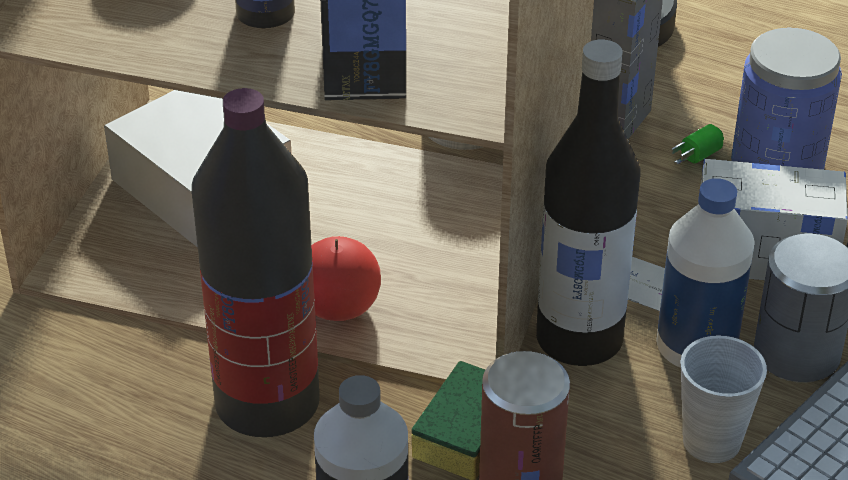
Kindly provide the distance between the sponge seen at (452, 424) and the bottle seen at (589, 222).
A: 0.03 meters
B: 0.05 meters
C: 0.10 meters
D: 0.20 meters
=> D
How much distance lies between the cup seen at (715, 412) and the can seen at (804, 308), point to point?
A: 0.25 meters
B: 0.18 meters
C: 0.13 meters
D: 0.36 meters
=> C
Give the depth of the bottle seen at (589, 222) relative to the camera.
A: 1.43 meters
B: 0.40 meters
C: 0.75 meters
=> A
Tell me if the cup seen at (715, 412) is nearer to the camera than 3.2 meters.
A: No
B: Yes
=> B
